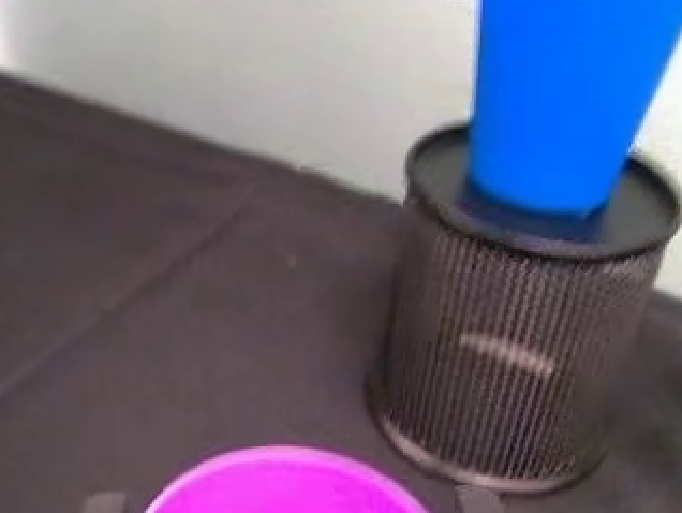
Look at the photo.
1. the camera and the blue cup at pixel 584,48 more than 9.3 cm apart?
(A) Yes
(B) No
A
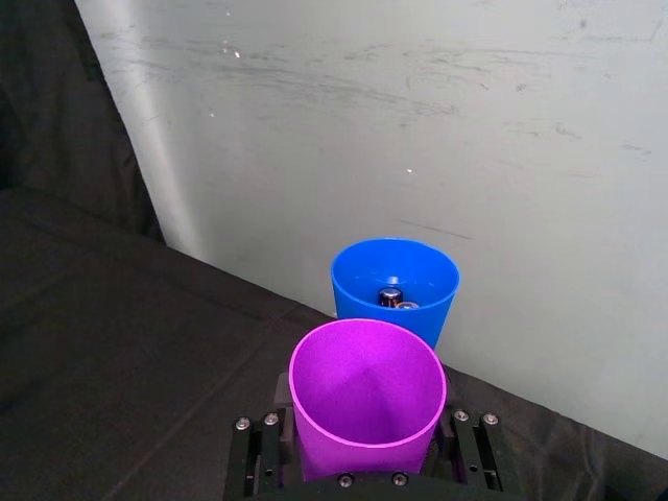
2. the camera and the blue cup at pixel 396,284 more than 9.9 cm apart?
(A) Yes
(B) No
A
